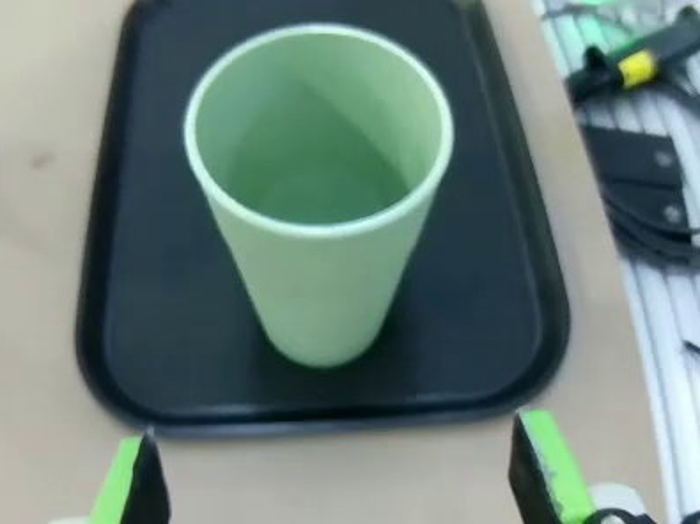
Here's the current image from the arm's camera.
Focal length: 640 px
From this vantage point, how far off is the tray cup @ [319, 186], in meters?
0.299
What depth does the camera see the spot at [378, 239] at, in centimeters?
19.2
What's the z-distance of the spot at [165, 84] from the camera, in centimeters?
40.9
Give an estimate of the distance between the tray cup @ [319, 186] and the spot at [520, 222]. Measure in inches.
5.4
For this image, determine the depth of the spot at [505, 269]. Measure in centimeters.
35.9
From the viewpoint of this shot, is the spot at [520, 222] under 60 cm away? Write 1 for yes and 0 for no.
1
